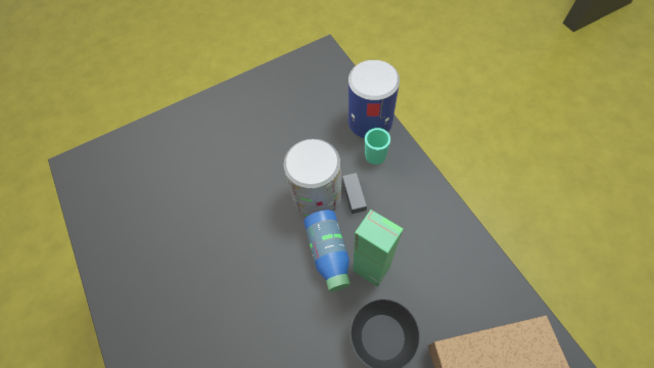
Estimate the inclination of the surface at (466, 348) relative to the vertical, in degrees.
Approx. 90°.
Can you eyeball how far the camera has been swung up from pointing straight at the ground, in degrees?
Approx. 27°.
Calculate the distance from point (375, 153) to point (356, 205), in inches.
Approx. 3in.
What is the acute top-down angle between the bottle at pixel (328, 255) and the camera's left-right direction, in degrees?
Approx. 74°.
